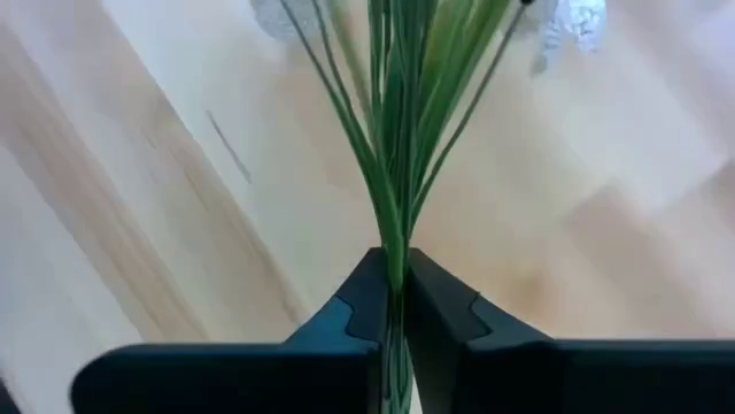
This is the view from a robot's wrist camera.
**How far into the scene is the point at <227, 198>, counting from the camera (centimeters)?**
16.4 centimeters

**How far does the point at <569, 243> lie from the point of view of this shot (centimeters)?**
15.0 centimeters

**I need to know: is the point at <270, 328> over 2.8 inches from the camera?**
yes

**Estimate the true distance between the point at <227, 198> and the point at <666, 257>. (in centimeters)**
18.1 centimeters

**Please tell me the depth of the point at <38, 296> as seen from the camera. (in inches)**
6.8 inches

